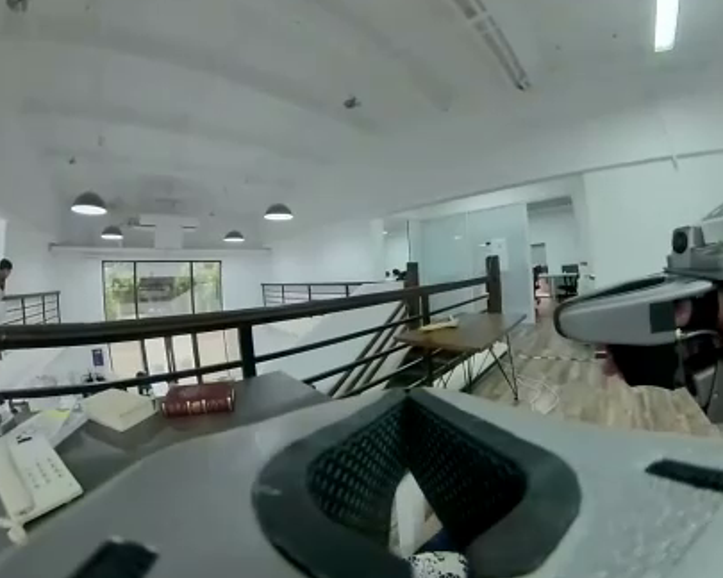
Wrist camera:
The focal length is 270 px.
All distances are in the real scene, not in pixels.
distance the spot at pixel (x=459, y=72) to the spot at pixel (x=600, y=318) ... 381.9 cm
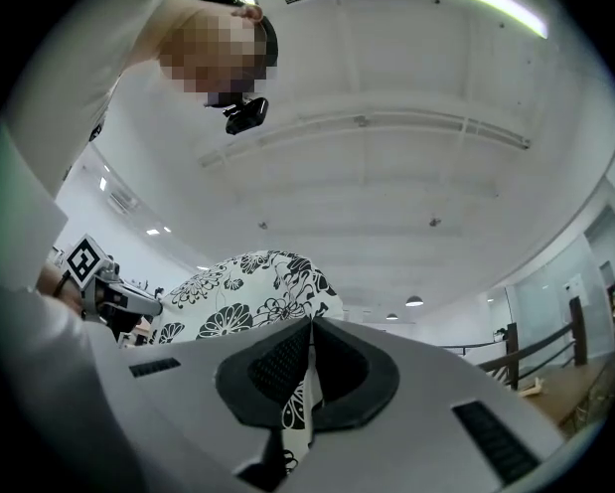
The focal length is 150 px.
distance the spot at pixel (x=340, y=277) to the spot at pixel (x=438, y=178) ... 460.9 cm
